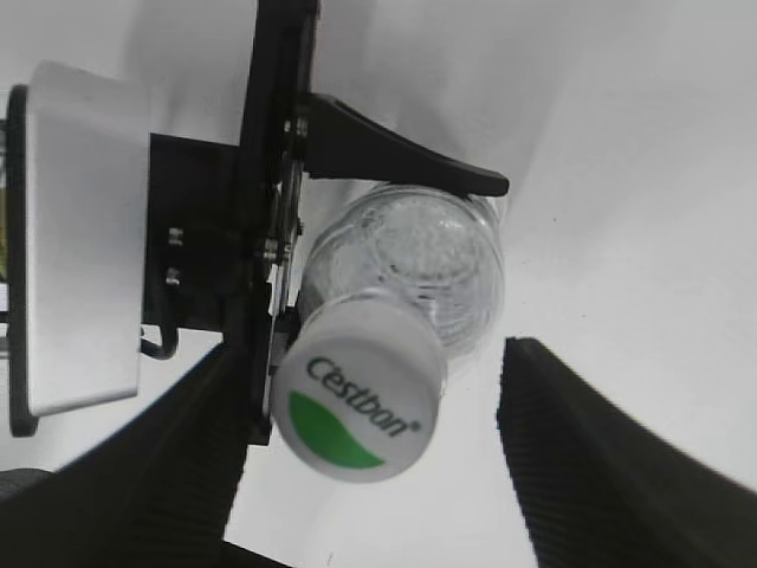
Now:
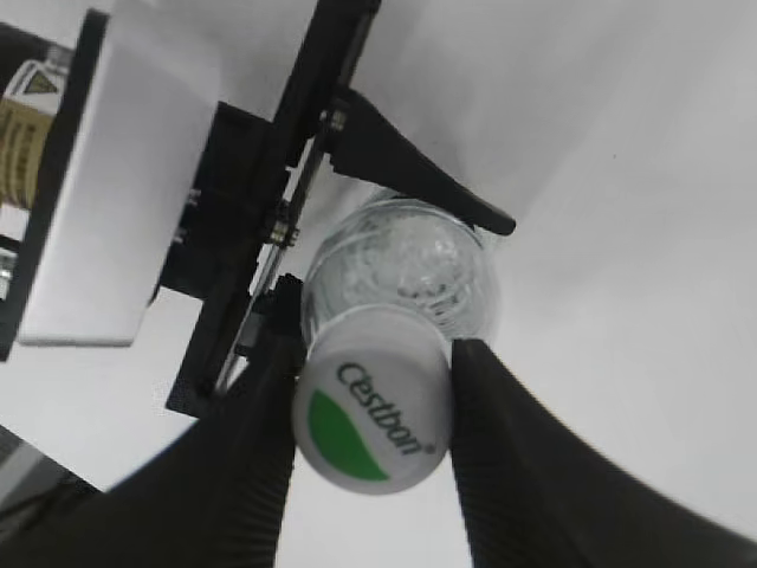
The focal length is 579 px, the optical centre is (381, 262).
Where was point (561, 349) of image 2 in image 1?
[601, 299]
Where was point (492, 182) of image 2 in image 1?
[488, 149]
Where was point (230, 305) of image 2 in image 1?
[247, 332]
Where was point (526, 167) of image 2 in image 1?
[518, 124]
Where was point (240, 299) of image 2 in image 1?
[259, 323]
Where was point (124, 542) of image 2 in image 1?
on the gripper
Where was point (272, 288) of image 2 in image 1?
[291, 304]
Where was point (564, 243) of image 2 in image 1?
[576, 190]
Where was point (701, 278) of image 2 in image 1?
[730, 191]
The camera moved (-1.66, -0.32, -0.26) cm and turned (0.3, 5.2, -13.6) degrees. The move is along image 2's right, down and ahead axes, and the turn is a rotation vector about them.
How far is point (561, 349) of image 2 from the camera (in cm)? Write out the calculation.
Match in image 1: (601, 299)
Lens distortion: small
Corrected for the turn = (601, 299) rotated by (-0.3, -5.2, 13.6) degrees = (529, 344)
Shift in x = 529 - 561 = -32 px
Pixels from centre = 529 - 381 = 148 px
Depth = (focal length × move right - pixels from centre × move ahead) / shift = (579 × (-1.66) - 148 × (-0.26)) / (-32) = (-961.14 - (-38.48)) / (-32) = -922.66 / (-32) = 28.8 cm
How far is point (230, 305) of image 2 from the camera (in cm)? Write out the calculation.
Match in image 1: (247, 332)
Lens distortion: small
Corrected for the turn = (247, 332) rotated by (-0.3, -5.2, 13.6) degrees = (177, 296)
Shift in x = 177 - 230 = -53 px
Pixels from centre = 177 - 381 = -204 px
Depth = (focal length × move right - pixels from centre × move ahead) / shift = (579 × (-1.66) - (-204) × (-0.26)) / (-53) = (-961.14 - 53.04) / (-53) = -1014.18 / (-53) = 19.1 cm
